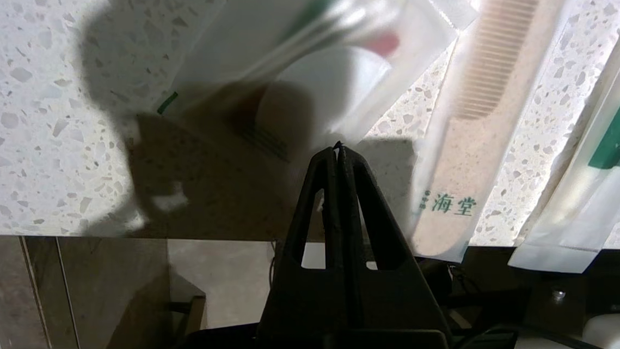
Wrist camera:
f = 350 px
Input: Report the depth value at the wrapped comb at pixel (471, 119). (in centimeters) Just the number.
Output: 14.2
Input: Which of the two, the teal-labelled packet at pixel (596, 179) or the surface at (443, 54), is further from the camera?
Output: teal-labelled packet at pixel (596, 179)
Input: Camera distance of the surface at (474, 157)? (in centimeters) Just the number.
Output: 14.9
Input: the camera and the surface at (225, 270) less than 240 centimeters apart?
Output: yes
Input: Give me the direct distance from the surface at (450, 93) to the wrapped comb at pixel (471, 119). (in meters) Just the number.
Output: 0.014
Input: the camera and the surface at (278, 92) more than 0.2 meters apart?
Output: no
